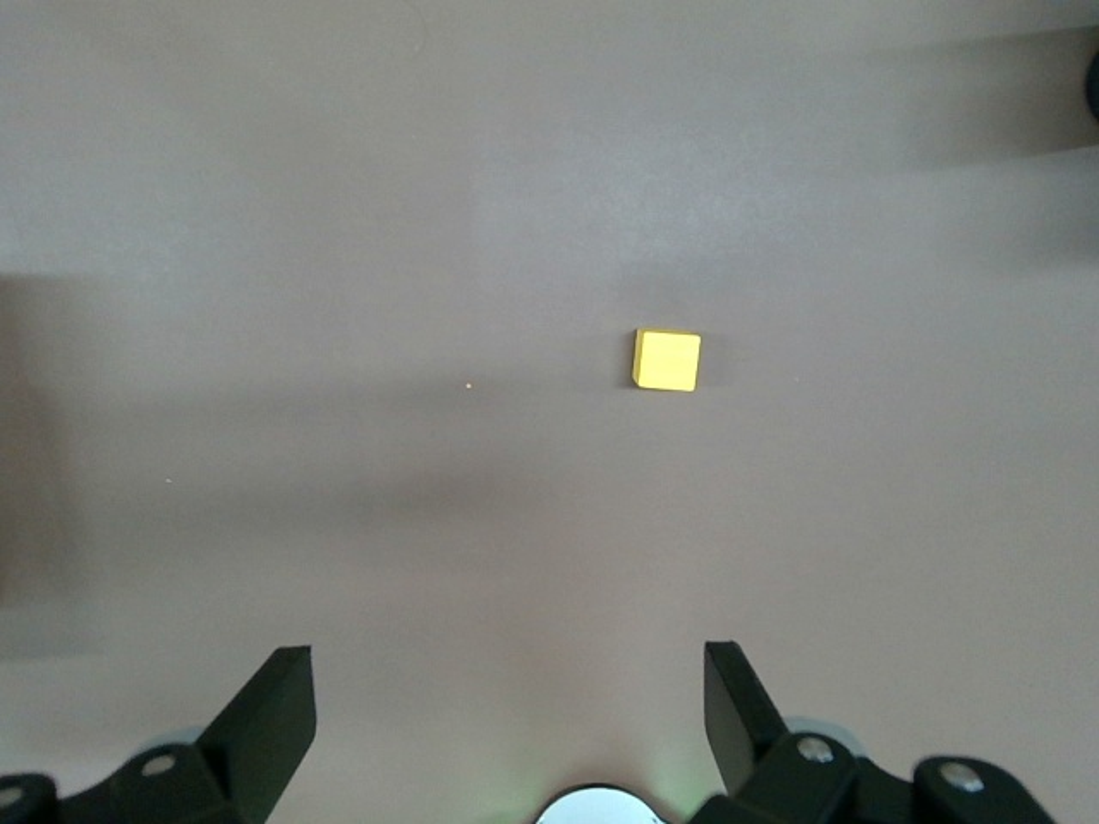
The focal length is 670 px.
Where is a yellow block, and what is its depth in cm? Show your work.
Location: (665, 356)
Opposite edges: (634, 357), (697, 362)
Apparent size = sqrt((697 - 634)^2 + (362 - 357)^2) = 63 px
Real size: about 5.5 cm
Depth = focal length * real size / apparent size = 670 * 5.5 / 63 = 58.5 cm
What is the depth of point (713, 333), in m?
0.622
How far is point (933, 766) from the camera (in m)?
0.099
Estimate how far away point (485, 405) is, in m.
0.638
